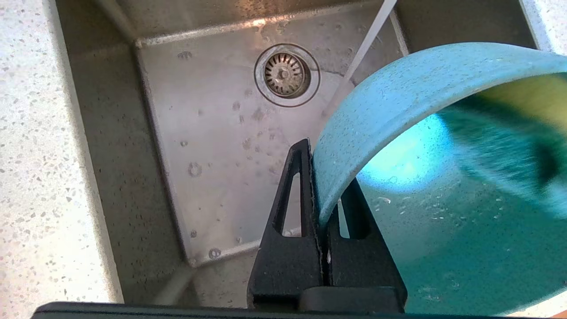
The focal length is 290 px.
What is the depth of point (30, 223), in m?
0.238
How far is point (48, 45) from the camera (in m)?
0.256
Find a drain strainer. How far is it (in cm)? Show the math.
Pixel: (286, 69)
Edge pixels: (254, 75), (319, 75)
Size in the image = 319 - 254 = 65 px
Real size: about 11.7 cm
Distance = focal length * real size / size in the image = 290 * 11.7 / 65 = 52.2 cm
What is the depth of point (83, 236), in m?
0.243
